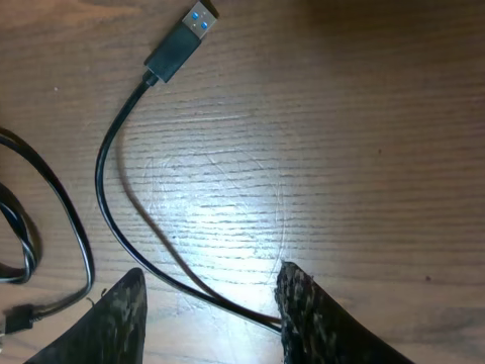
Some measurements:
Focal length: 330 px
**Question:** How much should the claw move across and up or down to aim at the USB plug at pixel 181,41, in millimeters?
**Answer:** left: 12 millimeters, up: 66 millimeters

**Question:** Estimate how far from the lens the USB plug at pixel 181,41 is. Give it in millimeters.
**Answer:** 162 millimeters

